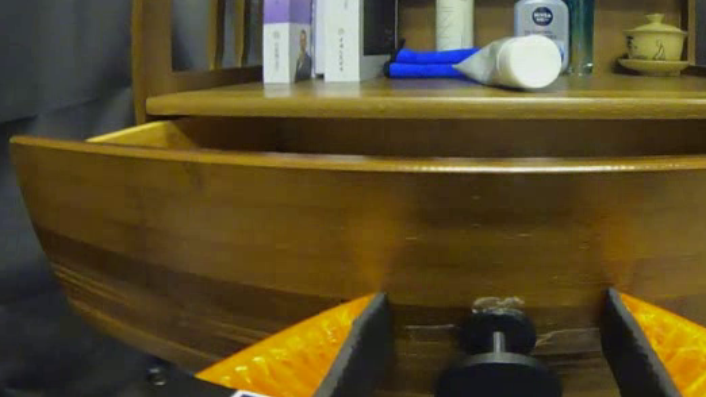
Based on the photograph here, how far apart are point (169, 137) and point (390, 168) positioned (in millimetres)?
229

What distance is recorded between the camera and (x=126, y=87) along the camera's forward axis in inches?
30.65

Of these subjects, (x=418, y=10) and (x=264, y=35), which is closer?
(x=264, y=35)

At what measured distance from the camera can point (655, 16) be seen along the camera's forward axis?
0.383m

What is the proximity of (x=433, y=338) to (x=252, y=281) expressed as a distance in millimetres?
77

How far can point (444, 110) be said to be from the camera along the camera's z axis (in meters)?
0.244

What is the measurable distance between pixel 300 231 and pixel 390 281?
0.124ft

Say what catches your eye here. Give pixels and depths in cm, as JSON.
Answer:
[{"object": "countertop", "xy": [384, 99], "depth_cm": 25.6}, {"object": "cloth", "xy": [428, 57], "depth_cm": 40.7}, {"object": "drawer", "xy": [492, 219], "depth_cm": 13.8}, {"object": "knob", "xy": [498, 384], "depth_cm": 12.4}]

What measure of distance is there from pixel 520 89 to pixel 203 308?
0.243 meters

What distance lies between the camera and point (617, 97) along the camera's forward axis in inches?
8.53

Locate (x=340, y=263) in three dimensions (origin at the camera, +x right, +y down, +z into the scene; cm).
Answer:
(-0.6, 2.8, 16.3)

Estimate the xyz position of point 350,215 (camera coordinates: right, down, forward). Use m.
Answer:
(-0.001, 0.007, 0.153)

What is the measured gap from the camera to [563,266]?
13.8cm

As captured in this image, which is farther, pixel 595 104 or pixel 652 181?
pixel 595 104

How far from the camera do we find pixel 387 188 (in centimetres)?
14.5

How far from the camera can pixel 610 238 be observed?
0.424 feet

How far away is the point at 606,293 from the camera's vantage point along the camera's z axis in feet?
0.451

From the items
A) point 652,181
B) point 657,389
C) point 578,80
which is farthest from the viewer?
point 578,80
